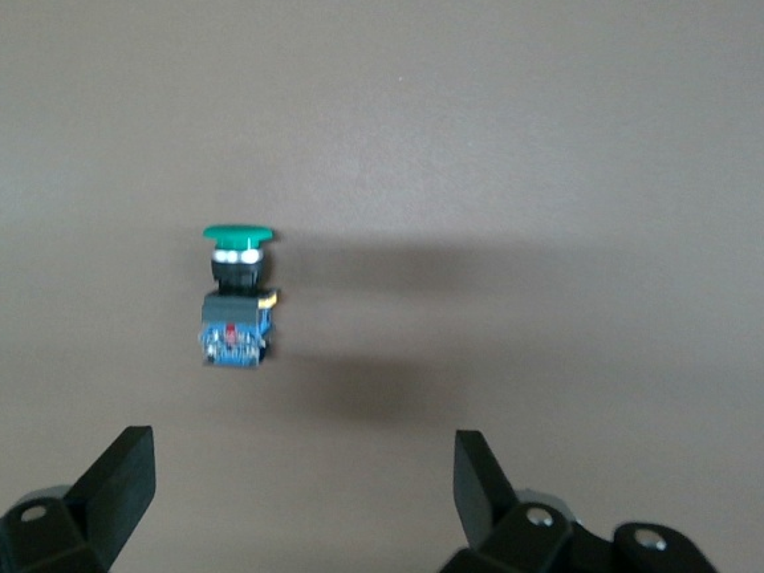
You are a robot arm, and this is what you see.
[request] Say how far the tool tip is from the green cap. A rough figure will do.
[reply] Approximately 145 millimetres.
